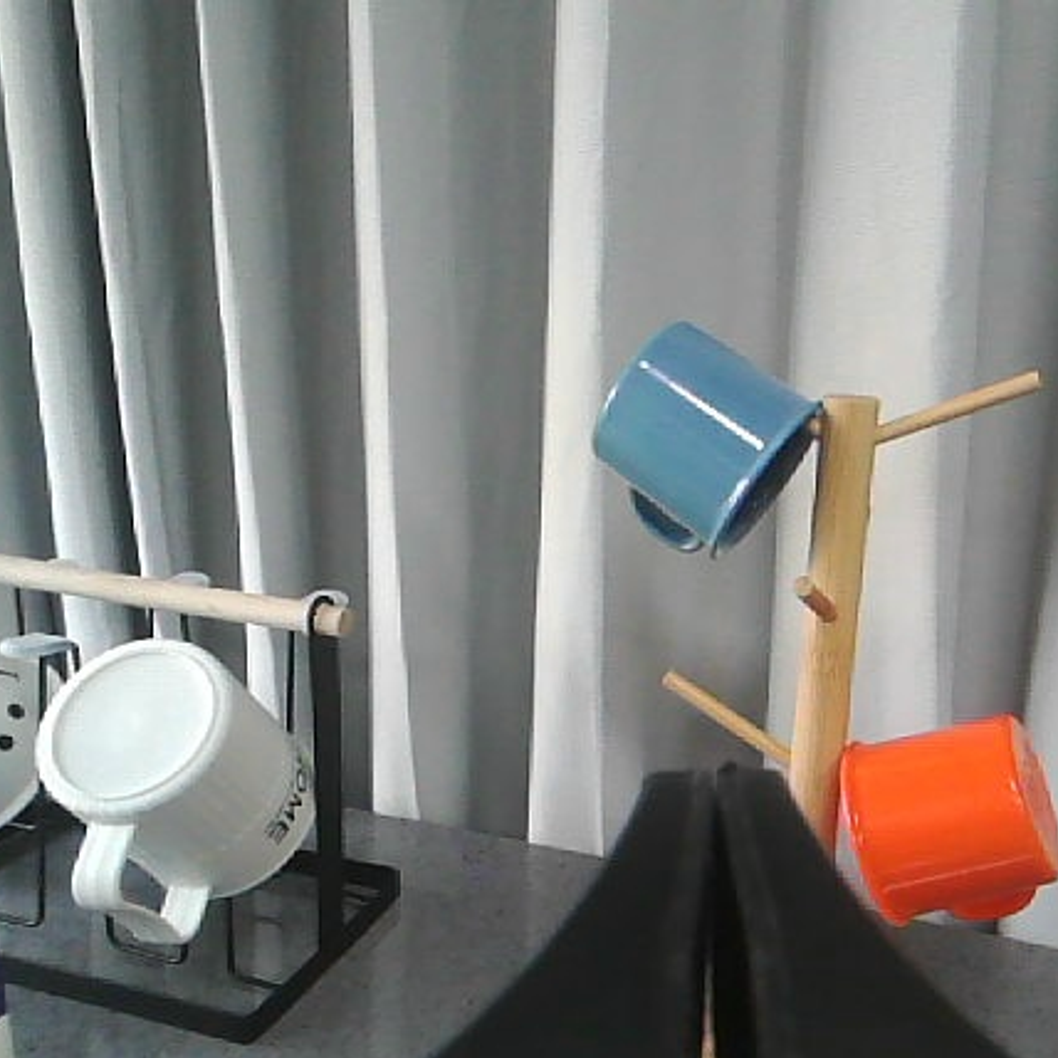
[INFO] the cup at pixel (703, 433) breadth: 76 millimeters.
